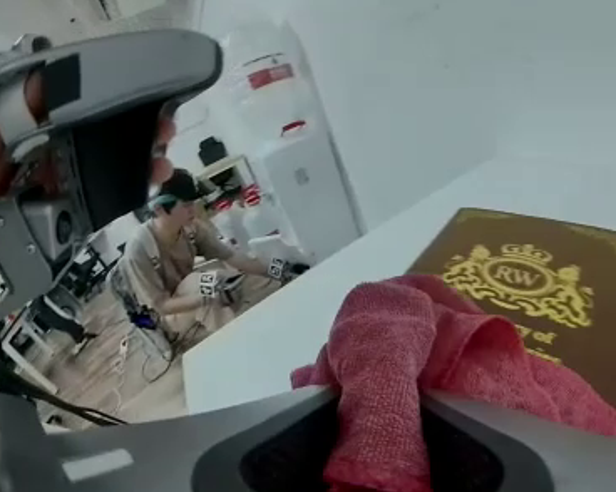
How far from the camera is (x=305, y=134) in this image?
0.96m

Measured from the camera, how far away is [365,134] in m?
0.76

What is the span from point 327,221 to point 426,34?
30.88 inches

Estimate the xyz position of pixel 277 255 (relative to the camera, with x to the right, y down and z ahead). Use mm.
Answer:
(-178, 51, 1476)

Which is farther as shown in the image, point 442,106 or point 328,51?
point 328,51

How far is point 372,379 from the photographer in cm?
8.1

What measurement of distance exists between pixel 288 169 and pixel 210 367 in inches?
32.98

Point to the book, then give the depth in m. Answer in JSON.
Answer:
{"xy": [534, 287], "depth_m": 0.110}

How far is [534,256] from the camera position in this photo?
12.6 centimetres

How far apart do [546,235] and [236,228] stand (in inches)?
84.03

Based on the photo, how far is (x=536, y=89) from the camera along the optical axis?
0.853 feet

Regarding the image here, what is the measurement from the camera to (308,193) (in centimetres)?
102.3

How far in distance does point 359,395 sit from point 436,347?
0.132 ft

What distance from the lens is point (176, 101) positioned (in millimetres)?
120

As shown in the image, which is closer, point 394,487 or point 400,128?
point 394,487

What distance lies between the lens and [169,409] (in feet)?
4.19

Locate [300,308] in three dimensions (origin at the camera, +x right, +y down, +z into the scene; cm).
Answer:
(-0.9, 6.3, 25.4)

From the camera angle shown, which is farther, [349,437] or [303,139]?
[303,139]

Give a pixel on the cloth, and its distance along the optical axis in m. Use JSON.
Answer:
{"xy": [385, 390], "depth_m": 0.076}
